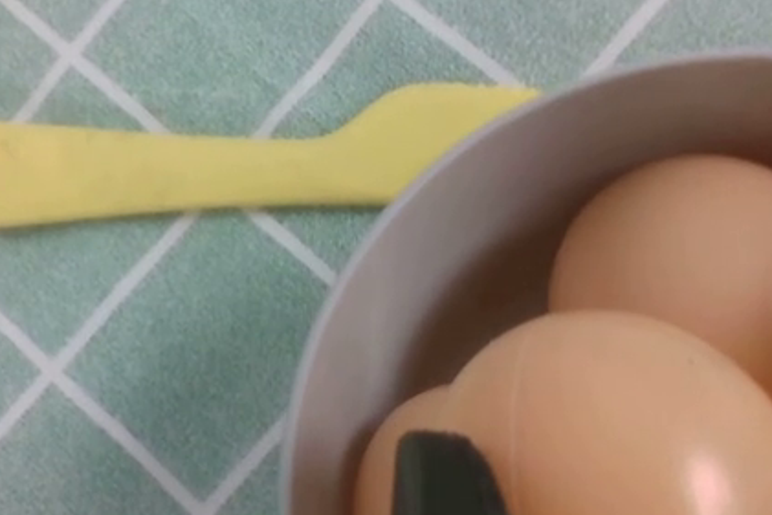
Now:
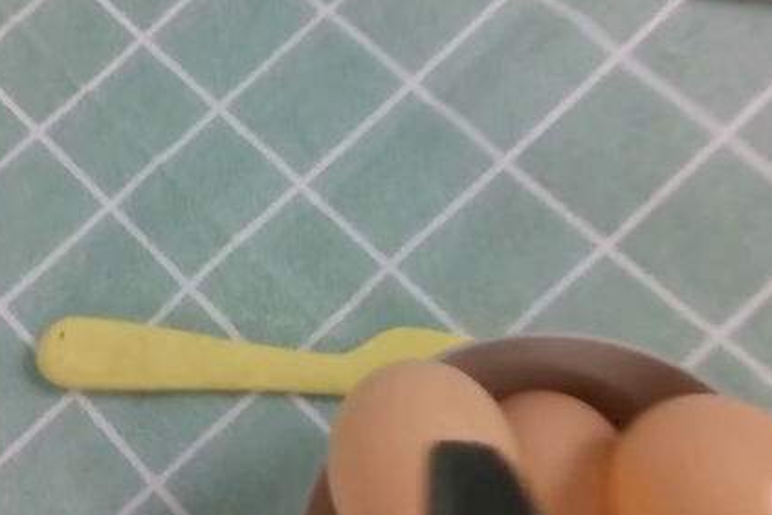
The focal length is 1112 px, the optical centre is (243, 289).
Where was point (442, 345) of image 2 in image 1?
[486, 110]
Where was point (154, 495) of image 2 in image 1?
[53, 388]
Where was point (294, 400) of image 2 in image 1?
[253, 218]
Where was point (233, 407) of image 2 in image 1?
[160, 239]
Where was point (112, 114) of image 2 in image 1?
out of view
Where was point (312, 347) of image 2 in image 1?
[274, 131]
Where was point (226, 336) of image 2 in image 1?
[137, 128]
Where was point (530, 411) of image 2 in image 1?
[667, 198]
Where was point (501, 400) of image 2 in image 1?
[611, 186]
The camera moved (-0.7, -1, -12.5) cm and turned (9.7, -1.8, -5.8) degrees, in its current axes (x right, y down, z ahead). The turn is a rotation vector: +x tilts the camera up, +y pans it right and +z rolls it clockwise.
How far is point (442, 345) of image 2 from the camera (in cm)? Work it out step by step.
Same point in image 1: (486, 110)
Lens distortion: small
Corrected for the turn = (486, 110) rotated by (-9.7, 1.8, 5.8) degrees = (527, 326)
Parallax in x = 527 - 442 = 85 px
Pixels from centre = 527 - 243 = 284 px
Depth = (focal length * move right - pixels from centre * move ahead) / parallax = (1112 * (-0.7) - 284 * (-12.5)) / 85 = (-778.4 - (-3550)) / 85 = 2771.6 / 85 = 32.6 cm
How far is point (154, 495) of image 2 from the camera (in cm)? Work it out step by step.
Same point in image 1: (53, 388)
Lens distortion: small
Corrected for the turn = (53, 388) rotated by (-9.7, 1.8, 5.8) degrees = (65, 562)
Parallax in x = 65 - 154 = -89 px
Pixels from centre = 65 - 243 = -178 px
Depth = (focal length * move right - pixels from centre * move ahead) / parallax = (1112 * (-0.7) - (-178) * (-12.5)) / (-89) = (-778.4 - 2225) / (-89) = -3003.4 / (-89) = 33.7 cm
